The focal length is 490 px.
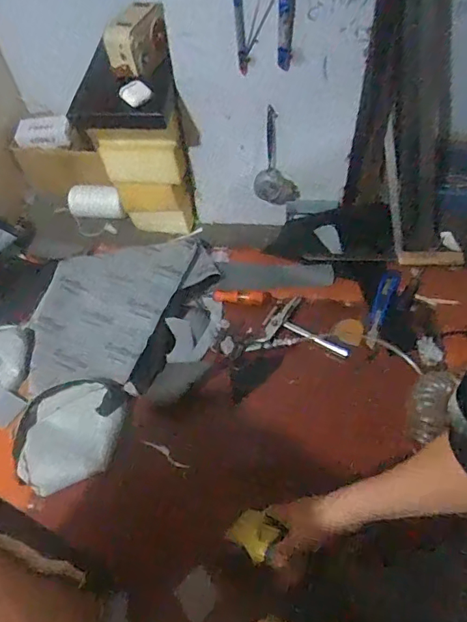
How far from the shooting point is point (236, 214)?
1099 mm

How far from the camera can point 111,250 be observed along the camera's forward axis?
108.9 centimetres

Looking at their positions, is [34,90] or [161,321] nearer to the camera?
[161,321]

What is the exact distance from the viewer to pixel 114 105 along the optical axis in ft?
2.614

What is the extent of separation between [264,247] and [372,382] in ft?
1.329

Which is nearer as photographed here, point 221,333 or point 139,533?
point 139,533

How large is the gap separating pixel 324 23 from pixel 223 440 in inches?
28.00

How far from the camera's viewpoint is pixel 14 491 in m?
0.838

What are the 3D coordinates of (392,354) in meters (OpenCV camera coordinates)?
(0.293, 0.081, 0.901)

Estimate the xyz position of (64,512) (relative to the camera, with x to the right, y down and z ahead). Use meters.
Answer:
(-0.255, 0.304, 0.740)

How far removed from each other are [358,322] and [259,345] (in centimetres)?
20.7

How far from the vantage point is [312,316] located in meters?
0.965

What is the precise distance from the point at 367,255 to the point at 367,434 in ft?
1.308

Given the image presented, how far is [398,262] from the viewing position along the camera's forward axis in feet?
3.440

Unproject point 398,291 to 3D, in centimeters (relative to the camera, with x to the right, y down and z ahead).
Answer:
(34.3, -4.1, 101.5)

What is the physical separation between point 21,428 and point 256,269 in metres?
0.538

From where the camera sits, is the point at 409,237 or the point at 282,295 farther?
the point at 409,237

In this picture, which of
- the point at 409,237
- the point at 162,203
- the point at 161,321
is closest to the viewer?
the point at 161,321

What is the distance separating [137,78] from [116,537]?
0.746m

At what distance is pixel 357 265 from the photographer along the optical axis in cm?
105.1

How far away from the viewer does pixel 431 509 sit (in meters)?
0.545

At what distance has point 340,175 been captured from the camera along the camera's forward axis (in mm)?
1037

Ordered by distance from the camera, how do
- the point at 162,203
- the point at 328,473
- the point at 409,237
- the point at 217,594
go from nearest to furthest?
the point at 217,594 < the point at 328,473 < the point at 162,203 < the point at 409,237
